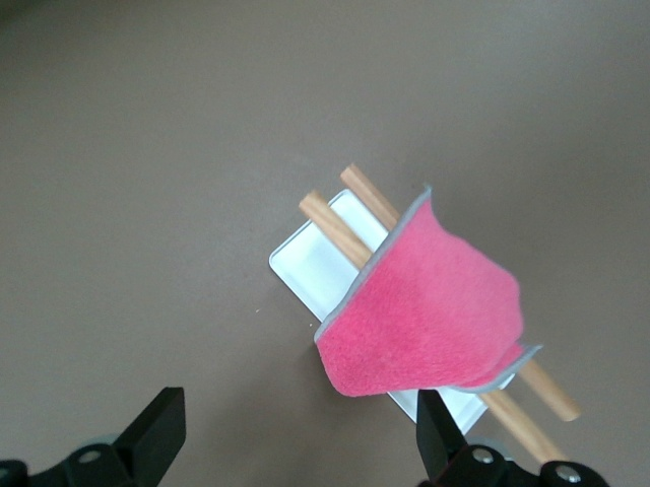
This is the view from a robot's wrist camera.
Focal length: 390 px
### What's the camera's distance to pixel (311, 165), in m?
0.36m from the camera.

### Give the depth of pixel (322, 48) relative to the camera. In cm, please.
The depth is 38cm.

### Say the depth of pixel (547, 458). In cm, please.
It's 23cm away.

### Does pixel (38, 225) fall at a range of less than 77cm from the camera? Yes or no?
yes

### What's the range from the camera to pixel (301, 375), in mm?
337mm, roughly.

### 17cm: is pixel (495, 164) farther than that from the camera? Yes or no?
yes

